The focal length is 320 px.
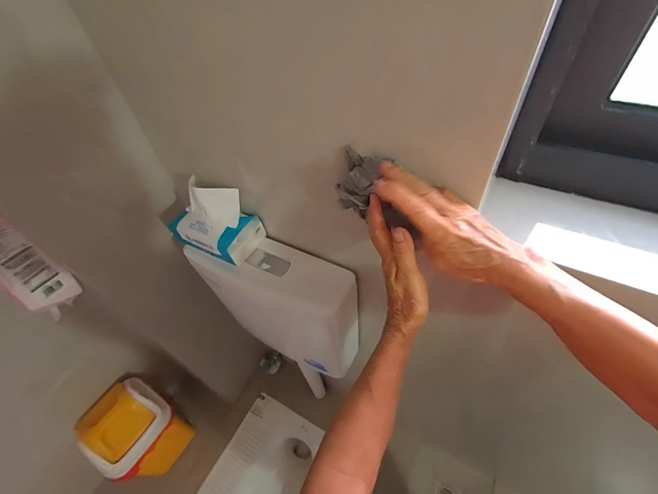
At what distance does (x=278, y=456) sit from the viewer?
114.1 centimetres

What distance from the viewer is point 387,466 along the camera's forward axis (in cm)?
110.3

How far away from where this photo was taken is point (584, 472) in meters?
0.987

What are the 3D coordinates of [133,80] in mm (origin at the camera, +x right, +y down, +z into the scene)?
(-336, -285, 551)

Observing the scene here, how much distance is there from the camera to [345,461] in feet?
0.997

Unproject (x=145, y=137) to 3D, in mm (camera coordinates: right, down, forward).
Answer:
(-346, -207, 604)

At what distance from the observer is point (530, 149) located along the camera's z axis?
41.0cm

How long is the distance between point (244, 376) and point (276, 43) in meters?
1.139

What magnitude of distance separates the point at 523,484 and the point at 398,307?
3.657 ft

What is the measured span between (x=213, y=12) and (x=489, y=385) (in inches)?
52.54

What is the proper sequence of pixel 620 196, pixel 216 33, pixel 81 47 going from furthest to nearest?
pixel 216 33 > pixel 81 47 > pixel 620 196

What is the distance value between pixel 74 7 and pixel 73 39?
0.137 feet

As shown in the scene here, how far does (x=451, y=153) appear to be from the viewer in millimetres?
629

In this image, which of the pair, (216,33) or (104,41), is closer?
(104,41)

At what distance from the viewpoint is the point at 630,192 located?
40.8 centimetres

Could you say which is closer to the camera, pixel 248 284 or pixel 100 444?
pixel 248 284

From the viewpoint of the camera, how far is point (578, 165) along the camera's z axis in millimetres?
411

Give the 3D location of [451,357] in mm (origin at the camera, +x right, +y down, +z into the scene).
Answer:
(460, 416, 1209)

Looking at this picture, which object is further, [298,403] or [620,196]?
[298,403]

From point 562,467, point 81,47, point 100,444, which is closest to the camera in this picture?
point 81,47

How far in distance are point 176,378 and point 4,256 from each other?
83.7 cm

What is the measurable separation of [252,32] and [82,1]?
25.4cm

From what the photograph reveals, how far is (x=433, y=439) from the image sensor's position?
1126 millimetres
